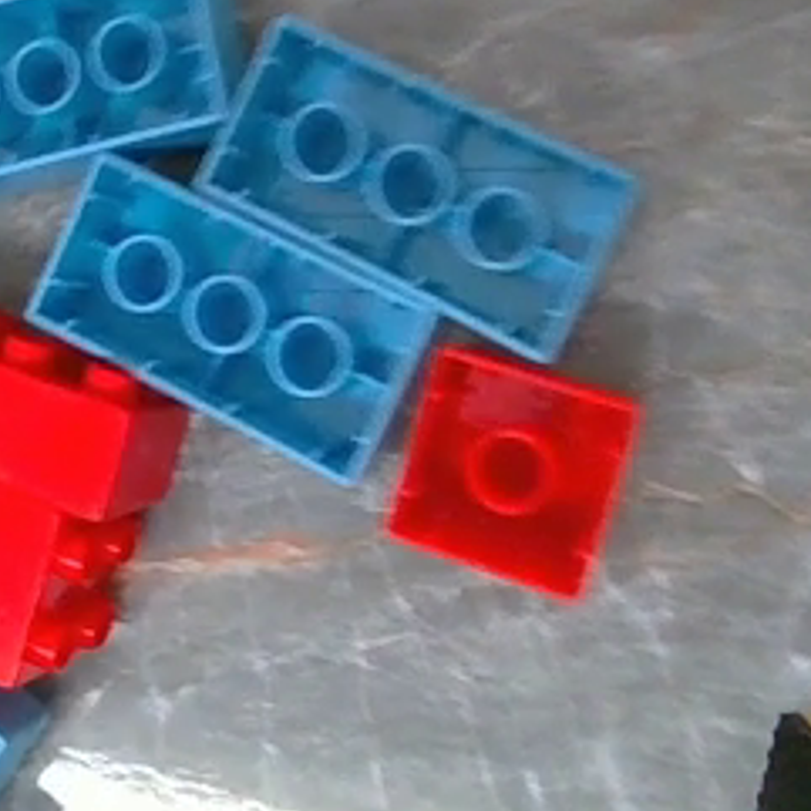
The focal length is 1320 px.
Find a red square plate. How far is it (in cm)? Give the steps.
Location: (513, 469)
Edge pixels: (407, 438), (616, 503)
Apparent size = √((616 − 407)² + (503 − 438)²) = 219 px
Actual size ≈ 3.3 cm
Depth = focal length × actual size / apparent size = 1320 × 3.3 / 219 = 19.9 cm
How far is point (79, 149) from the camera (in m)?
0.225
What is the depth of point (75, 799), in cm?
24.7
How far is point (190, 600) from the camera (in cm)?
24.2
